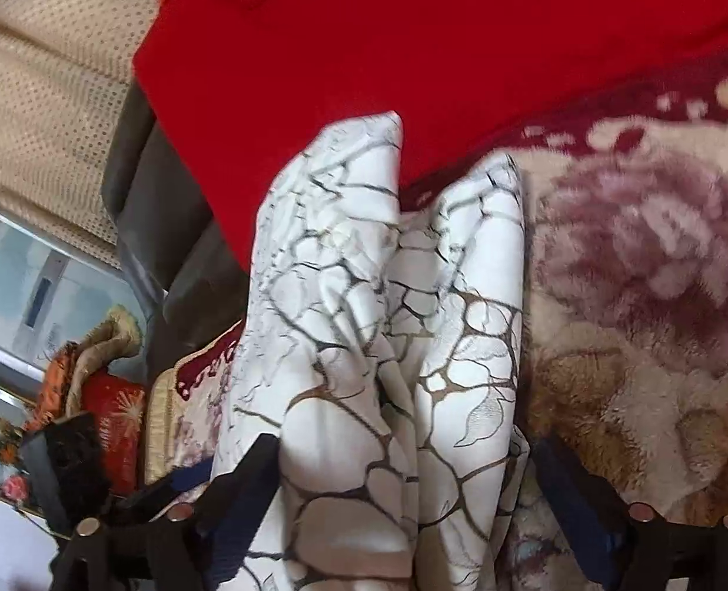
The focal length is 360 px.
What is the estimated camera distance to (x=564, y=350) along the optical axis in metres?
0.123

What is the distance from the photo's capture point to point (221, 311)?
0.649 m

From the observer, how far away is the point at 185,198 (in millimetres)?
591

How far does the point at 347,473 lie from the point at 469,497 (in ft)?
0.134

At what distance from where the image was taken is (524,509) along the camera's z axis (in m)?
0.103

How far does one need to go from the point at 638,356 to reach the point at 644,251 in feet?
0.150

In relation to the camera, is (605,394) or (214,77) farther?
(214,77)

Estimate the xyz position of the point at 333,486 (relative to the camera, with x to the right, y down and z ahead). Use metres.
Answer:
(-0.010, 0.053, 0.091)

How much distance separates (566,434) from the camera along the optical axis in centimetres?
10.7

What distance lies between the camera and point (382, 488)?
94 millimetres

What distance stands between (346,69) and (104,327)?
2.970 ft

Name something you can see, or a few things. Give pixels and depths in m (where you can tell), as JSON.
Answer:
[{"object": "beige dotted cloth", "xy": [29, 97]}, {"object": "window", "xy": [17, 287]}, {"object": "decorated cushion", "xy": [117, 416], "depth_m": 0.691}, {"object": "plush floral blanket", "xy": [694, 304], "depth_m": 0.090}]

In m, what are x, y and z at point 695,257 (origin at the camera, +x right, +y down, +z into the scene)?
(0.126, -0.019, 0.096)

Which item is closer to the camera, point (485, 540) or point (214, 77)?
point (485, 540)

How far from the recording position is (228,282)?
1.957ft

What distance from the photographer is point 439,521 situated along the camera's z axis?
97 millimetres

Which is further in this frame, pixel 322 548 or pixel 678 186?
pixel 678 186

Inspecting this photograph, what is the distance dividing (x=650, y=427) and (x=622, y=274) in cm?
6.2
